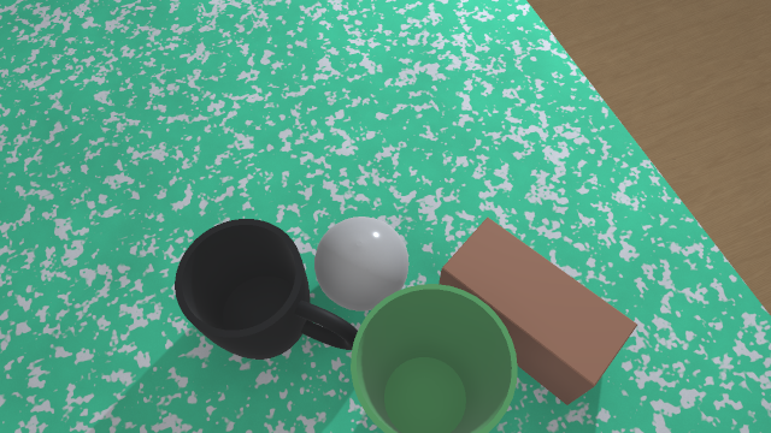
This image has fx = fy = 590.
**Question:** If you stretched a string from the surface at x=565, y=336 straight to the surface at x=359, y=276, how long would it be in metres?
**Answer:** ~0.130 m

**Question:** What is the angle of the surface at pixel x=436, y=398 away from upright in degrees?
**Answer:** ~90°

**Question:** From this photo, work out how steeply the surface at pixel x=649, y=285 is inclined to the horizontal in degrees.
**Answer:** ~0°

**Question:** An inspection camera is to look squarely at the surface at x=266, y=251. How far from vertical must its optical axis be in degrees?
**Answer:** ~86°

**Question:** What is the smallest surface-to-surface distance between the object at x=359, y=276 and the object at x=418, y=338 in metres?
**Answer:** ~0.028 m

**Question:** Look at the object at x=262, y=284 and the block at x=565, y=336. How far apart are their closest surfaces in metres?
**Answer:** ~0.064 m

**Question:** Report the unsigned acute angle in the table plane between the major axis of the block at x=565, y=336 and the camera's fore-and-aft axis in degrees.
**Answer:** ~47°

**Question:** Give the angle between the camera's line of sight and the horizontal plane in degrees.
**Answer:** ~63°

